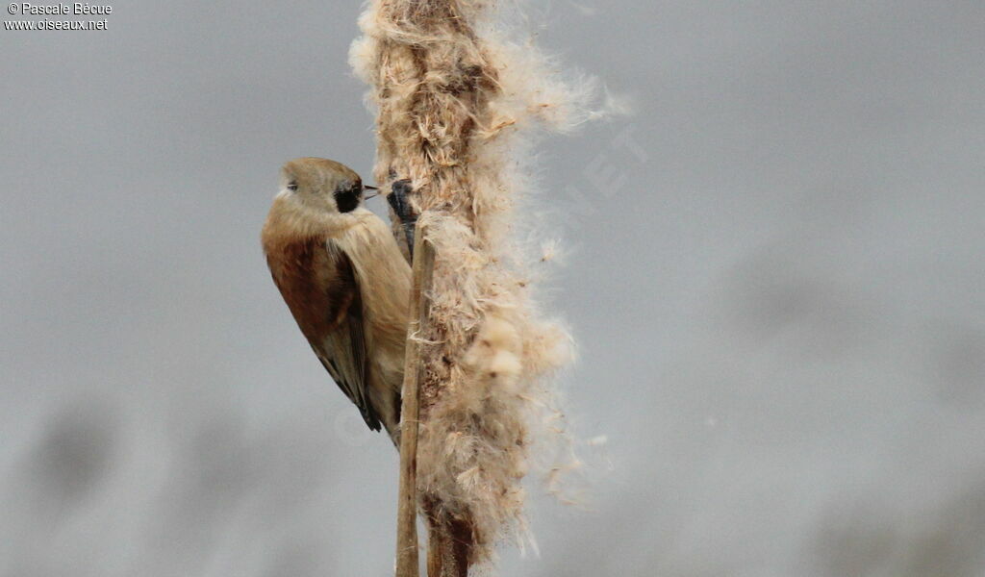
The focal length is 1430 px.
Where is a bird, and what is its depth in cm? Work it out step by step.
Pixel: (341, 283)
Edge pixels: (300, 159), (395, 442)
Size in the image = sqrt((395 - 300)^2 + (442 - 159)^2) = 299 px
Actual size ≈ 8.5 cm
Depth = focal length * actual size / size in the image = 1430 * 8.5 / 299 = 40.7 cm
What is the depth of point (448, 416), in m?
0.33
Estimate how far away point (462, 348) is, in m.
0.33
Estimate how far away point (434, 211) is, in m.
0.33
